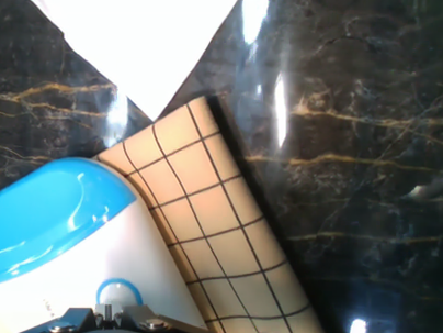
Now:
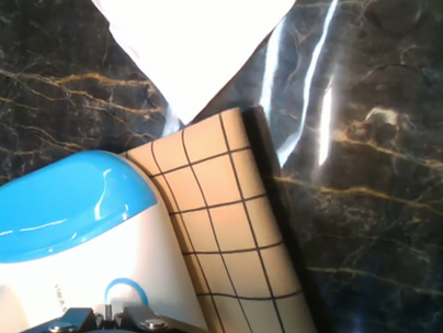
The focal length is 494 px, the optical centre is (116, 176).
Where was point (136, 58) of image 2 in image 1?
[95, 63]
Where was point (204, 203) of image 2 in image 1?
[183, 193]
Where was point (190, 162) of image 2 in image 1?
[164, 154]
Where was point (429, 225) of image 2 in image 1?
[394, 180]
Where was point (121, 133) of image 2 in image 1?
[88, 138]
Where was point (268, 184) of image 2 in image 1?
[240, 164]
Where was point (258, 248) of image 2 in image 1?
[242, 226]
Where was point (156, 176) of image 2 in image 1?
[131, 174]
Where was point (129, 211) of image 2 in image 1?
[110, 212]
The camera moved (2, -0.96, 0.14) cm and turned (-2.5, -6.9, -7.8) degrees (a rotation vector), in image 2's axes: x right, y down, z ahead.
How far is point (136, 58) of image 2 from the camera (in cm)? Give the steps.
Match in image 1: (95, 63)
Lens distortion: small
Corrected for the turn = (95, 63) rotated by (2.5, 6.9, 7.8) degrees = (172, 42)
Parallax in x = 172 − 136 = 36 px
Pixels from centre = 172 − 116 = 56 px
Depth = (focal length × move right − pixels from centre × move ahead) / parallax = (494 × 2 − 56 × 0.14) / 36 = (988 − 7.84) / 36 = 980.16 / 36 = 27.2 cm
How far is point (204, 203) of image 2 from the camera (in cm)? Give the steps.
Match in image 1: (183, 193)
Lens distortion: small
Corrected for the turn = (183, 193) rotated by (2.5, 6.9, 7.8) degrees = (243, 185)
Parallax in x = 243 − 204 = 39 px
Pixels from centre = 243 − 116 = 127 px
Depth = (focal length × move right − pixels from centre × move ahead) / parallax = (494 × 2 − 127 × 0.14) / 39 = (988 − 17.78) / 39 = 970.22 / 39 = 24.9 cm
